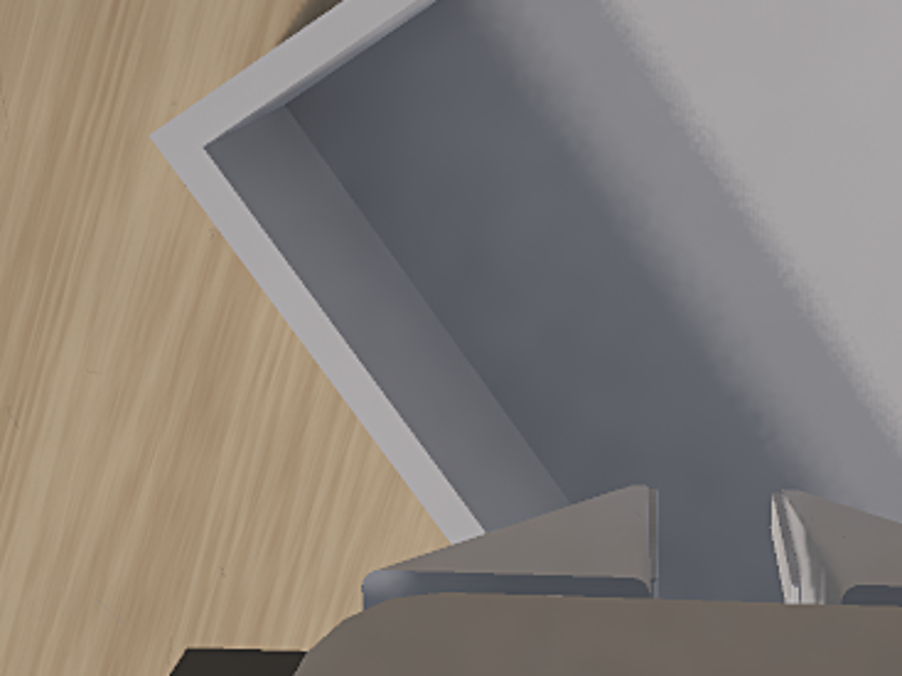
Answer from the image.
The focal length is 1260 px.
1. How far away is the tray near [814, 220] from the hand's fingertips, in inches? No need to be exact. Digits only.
4
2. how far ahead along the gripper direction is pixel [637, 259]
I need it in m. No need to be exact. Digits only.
0.10
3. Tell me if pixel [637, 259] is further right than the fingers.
no
